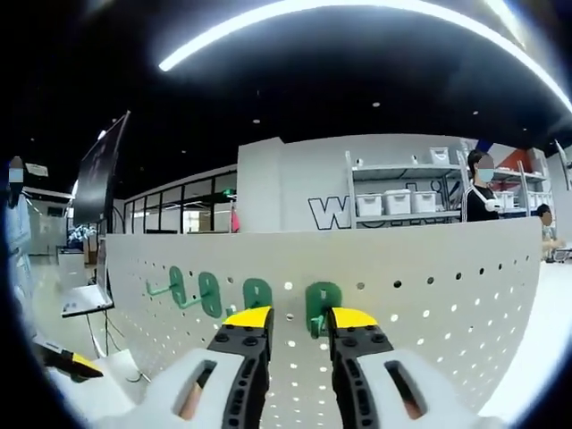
pixel (243, 147) vs pixel (441, 195) closest ... pixel (441, 195)
distance to pixel (303, 195) minus distance to pixel (215, 239) ... 2.59 m
estimated depth of pixel (215, 216) ... 3.67 m
pixel (326, 172) camera range ... 2.69 m
pixel (206, 211) observed depth ... 3.76 m
